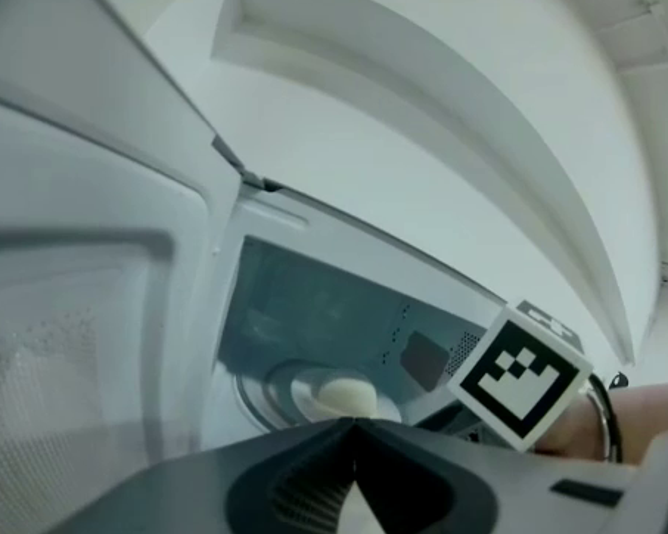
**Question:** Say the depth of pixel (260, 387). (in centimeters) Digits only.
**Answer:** 24.8

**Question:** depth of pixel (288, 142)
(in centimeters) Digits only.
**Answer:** 44.1

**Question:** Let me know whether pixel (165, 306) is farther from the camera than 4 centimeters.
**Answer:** yes

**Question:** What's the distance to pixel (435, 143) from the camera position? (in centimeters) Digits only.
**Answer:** 50.7

